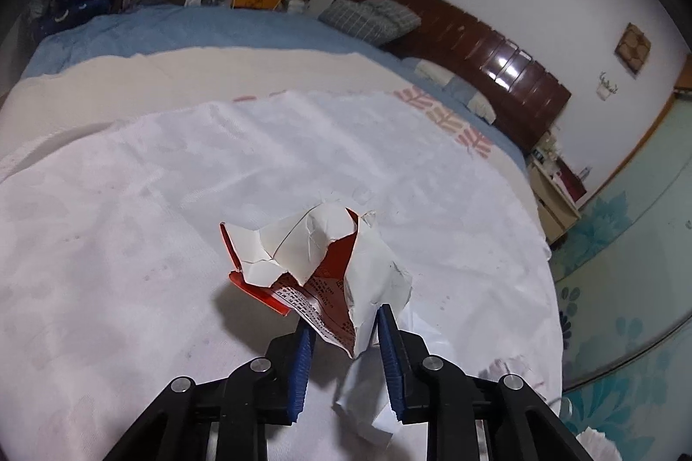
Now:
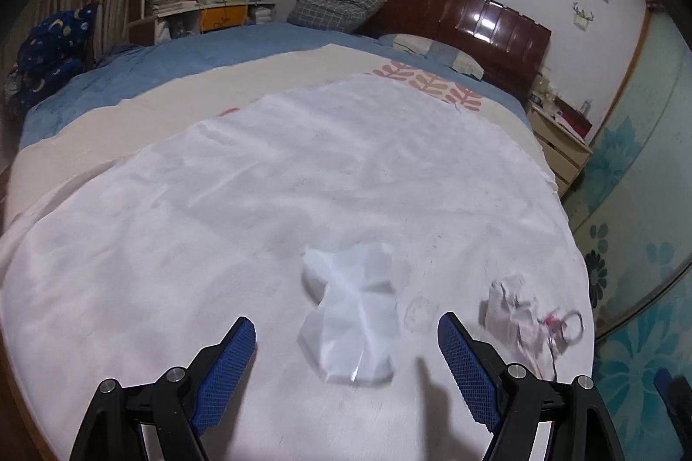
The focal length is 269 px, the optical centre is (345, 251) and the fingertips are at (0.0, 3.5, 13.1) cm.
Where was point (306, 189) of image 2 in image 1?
[316, 213]
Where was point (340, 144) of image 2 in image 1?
[357, 168]
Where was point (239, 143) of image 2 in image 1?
[251, 138]
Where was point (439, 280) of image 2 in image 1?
[443, 346]
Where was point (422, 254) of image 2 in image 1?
[428, 314]
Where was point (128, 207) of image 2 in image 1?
[112, 187]
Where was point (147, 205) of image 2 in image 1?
[136, 190]
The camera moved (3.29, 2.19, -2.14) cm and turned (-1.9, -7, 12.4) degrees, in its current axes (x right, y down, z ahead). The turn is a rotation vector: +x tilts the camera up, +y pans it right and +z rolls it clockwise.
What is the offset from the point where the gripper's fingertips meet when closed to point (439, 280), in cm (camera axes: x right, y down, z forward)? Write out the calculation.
Match in image 1: (443, 346)
Lens distortion: too large to triangulate
Depth ≈ 18.1 cm
Right of the camera ≈ 6.7 cm
Down from the camera ≈ 2.0 cm
Offset = (right, down, depth) - fingertips = (6.7, 2.0, 18.1) - (0.0, 3.5, 13.1) = (6.7, -1.5, 5.0) cm
Between the fingers? no
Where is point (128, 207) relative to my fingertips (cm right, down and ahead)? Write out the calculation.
Match in image 1: (112, 187)
Lens distortion: large, but it has little effect on this depth
Without the rotation = (112, 187) rotated by (1.9, 7, -12.4) degrees = (155, 228)
Disparity in x = 155 - 128 = 27 px
Pixels from centre = 155 - 345 = -190 px
Depth = (focal length · move right - pixels from centre · move ahead) / disparity = (269 · 3.29 - (-190) · (-2.14)) / 27 = (885.01 - 406.6) / 27 = 478.41 / 27 = 17.7 cm
Right of the camera ≈ -19.1 cm
Down from the camera ≈ -3.9 cm
Offset = (right, down, depth) - fingertips = (-19.1, -3.9, 17.7) - (0.0, 3.5, 13.1) = (-19.1, -7.4, 4.6) cm
Between the fingers? no
